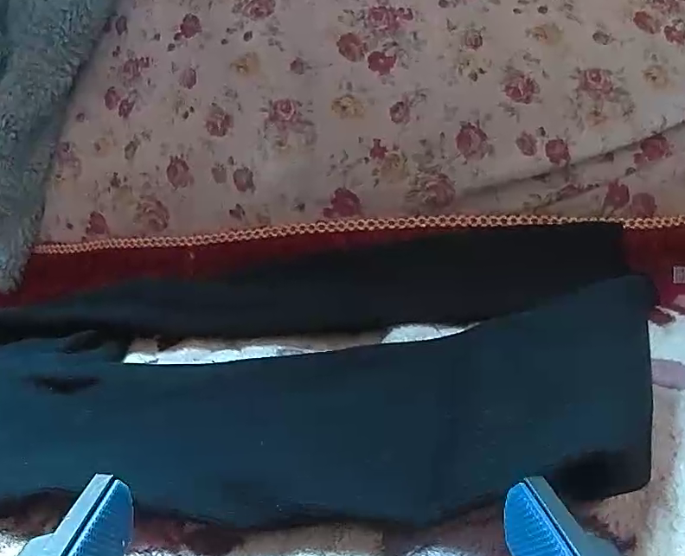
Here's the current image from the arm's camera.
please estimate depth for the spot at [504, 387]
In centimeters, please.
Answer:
21.6 cm
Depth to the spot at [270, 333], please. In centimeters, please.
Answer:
34.7 cm
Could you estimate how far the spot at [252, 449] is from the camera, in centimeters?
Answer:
23.9 cm
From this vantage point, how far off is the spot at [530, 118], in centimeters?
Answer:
39.3 cm
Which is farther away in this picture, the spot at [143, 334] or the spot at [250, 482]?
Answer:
the spot at [143, 334]
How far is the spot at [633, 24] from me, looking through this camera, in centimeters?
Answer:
37.1 cm
